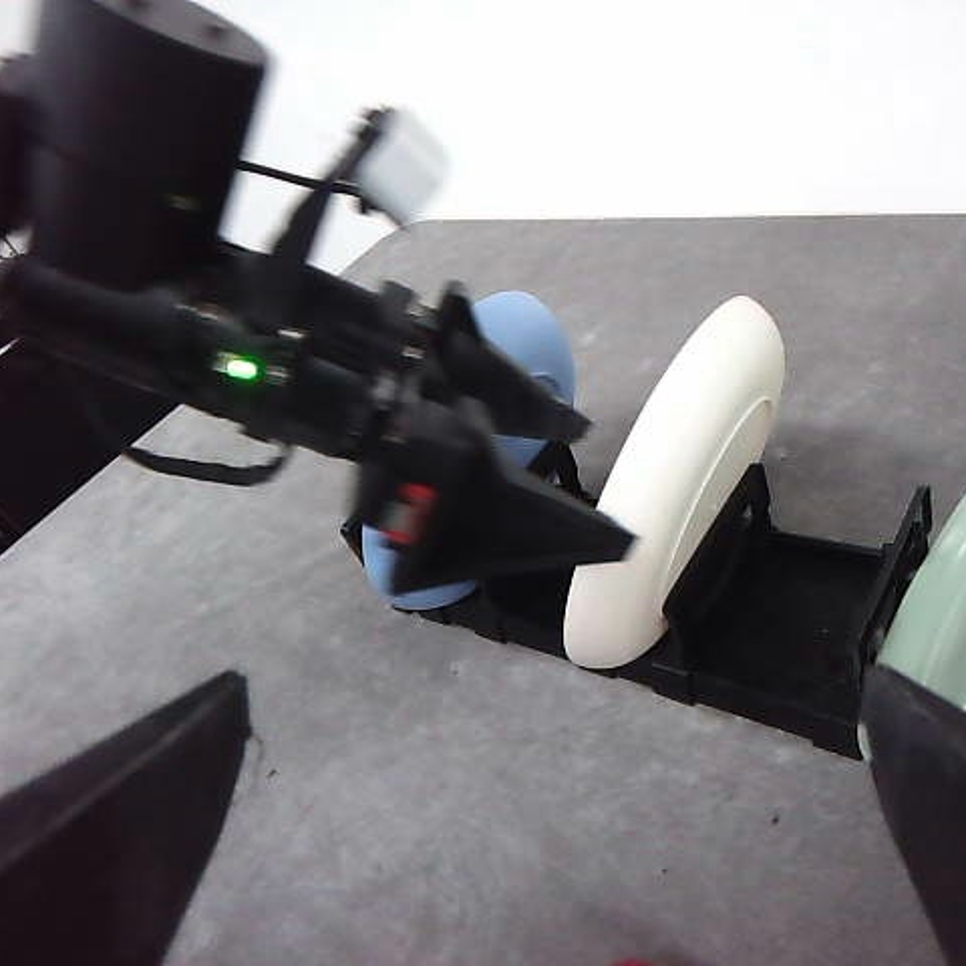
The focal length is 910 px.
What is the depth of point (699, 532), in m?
0.419
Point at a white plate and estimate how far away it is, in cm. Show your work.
Location: (691, 473)
Opposite edges: (575, 660), (767, 313)
Apparent size = sqrt((767 - 575)^2 + (660 - 313)^2) = 397 px
Physical size ≈ 17.7 cm
Depth = focal length * physical size / apparent size = 910 * 17.7 / 397 = 40.6 cm
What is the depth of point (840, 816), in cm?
41.0
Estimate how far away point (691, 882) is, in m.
0.411
